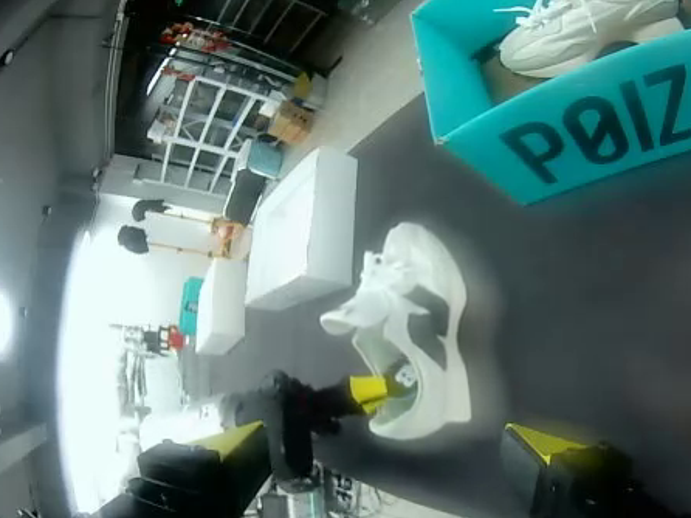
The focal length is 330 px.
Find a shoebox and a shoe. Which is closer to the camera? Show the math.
Shoebox: pixel (583, 112), depth ≈ 19.6 cm
Shoe: pixel (402, 318), depth ≈ 37.5 cm
Compare the depths: 19.6 < 37.5
Answer: shoebox
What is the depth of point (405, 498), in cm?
44.9
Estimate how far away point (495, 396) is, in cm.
36.4
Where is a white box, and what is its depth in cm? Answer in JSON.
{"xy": [304, 222], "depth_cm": 59.1}
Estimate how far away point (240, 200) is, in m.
1.632
